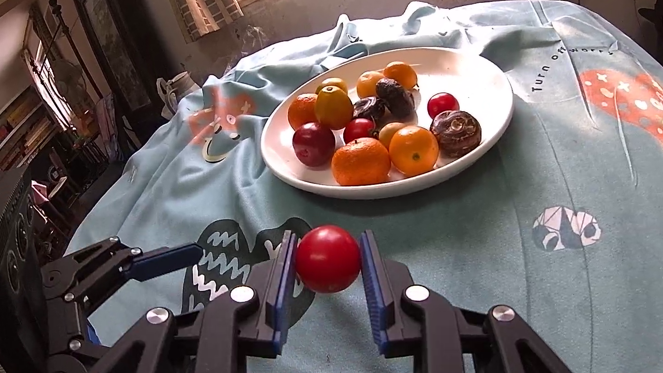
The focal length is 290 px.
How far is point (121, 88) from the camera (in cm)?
146.8
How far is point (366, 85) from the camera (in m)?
0.300
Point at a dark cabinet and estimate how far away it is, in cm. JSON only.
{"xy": [104, 14], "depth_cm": 111.1}
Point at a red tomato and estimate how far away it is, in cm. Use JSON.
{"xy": [328, 259], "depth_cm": 11.3}
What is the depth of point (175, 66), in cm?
148.1
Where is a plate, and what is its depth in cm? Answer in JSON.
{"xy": [484, 81], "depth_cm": 26.3}
